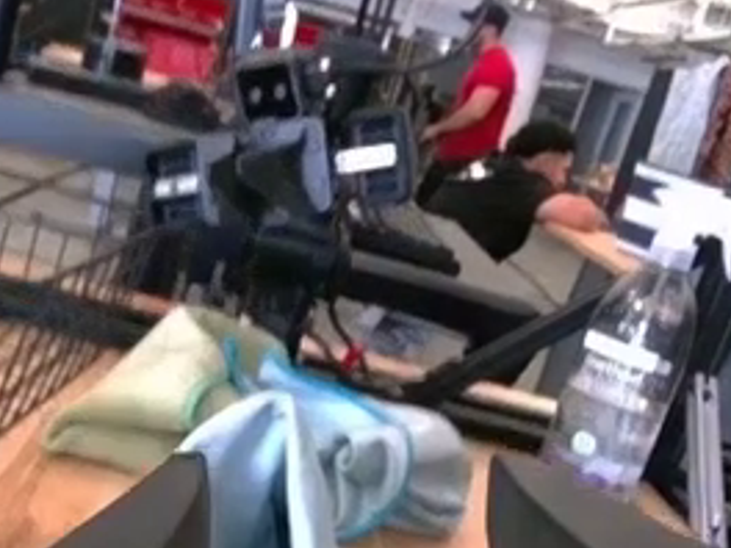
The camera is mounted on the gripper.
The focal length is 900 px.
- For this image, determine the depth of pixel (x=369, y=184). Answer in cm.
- roughly 58.9cm
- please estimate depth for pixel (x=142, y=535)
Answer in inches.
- roughly 3.1in
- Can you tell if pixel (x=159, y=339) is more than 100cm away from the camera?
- nope
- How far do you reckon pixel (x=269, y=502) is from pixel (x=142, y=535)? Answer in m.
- roughly 0.317m
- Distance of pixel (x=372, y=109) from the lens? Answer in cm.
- roughly 58.3cm
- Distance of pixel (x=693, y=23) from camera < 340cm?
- nope
